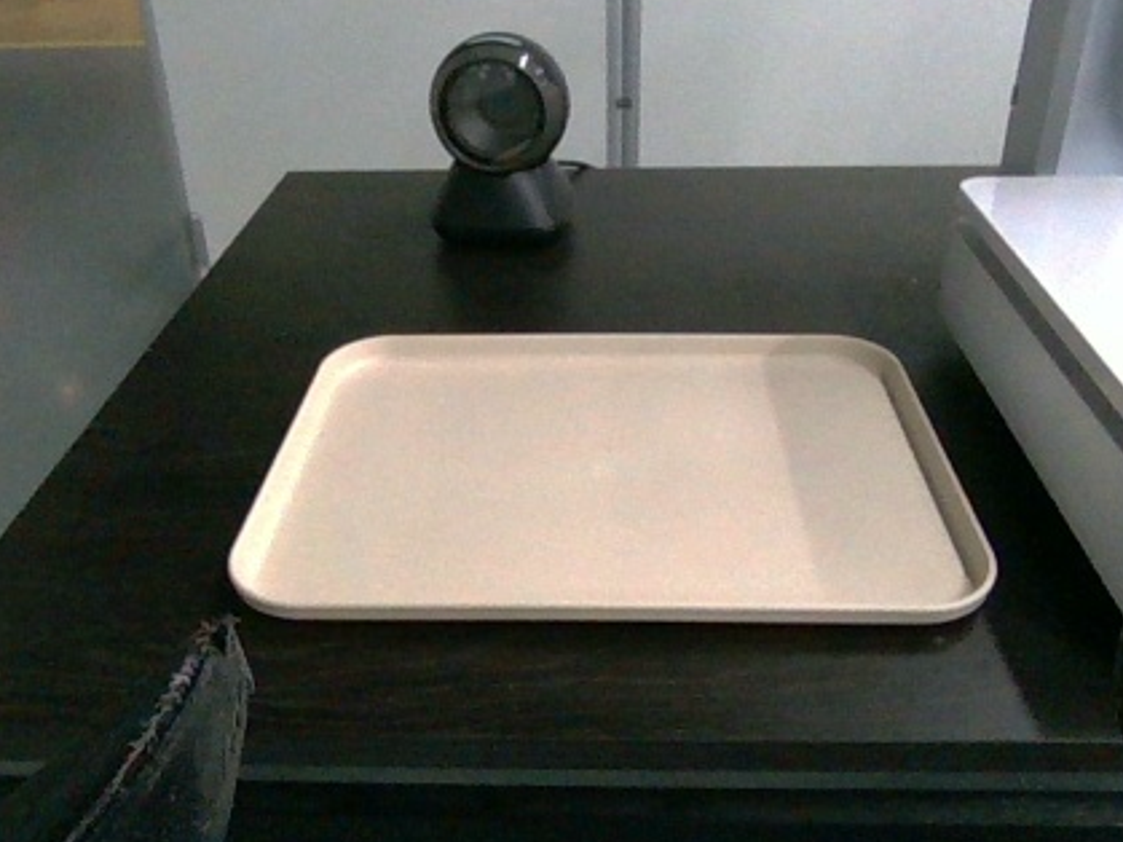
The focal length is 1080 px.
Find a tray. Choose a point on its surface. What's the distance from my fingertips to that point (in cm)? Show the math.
Where the fingertips would meet: pixel (676, 654), depth ≈ 10.0 cm
Tray: pixel (456, 478), depth ≈ 50.1 cm
Forward = object depth - fingertip depth = 50.1 - 10.0 = 40.1 cm
Right of the fingertips ≈ -6.7 cm
Down from the fingertips ≈ 0.9 cm
Total distance = √(forward² + right² + down²) = √(40.1² + (-6.7)² + 0.9²) = 40.7 cm
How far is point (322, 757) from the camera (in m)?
0.376
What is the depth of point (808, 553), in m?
0.446
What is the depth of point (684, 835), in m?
0.384
